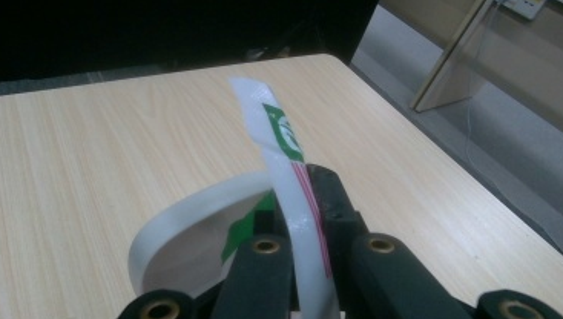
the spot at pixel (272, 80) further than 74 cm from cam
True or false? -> false
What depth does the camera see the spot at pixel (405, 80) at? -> 194.2 cm or so.
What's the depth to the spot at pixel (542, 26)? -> Approximately 123.2 cm.
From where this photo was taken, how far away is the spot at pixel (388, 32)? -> It's about 212.9 cm away.
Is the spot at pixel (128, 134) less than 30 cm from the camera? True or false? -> false
